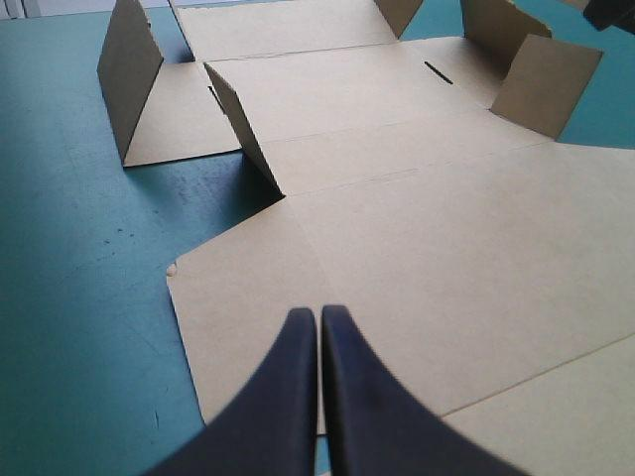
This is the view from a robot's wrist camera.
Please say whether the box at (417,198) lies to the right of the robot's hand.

yes

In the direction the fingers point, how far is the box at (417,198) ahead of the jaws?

30.0 centimetres

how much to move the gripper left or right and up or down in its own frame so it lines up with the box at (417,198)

9.1 centimetres to the right and 6.7 centimetres down

